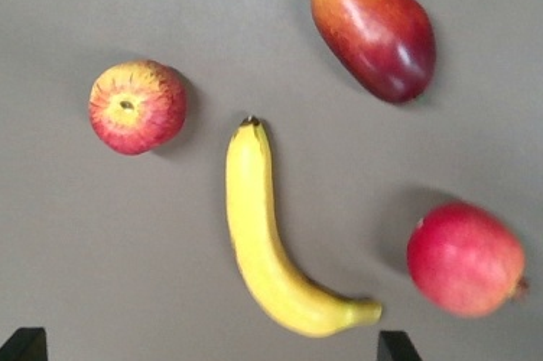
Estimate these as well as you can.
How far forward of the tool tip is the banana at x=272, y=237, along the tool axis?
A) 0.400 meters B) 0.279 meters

B

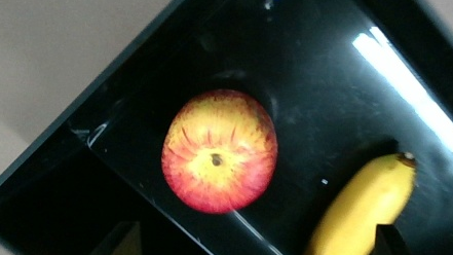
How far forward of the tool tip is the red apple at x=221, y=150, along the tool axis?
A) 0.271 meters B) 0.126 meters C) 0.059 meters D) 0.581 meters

C

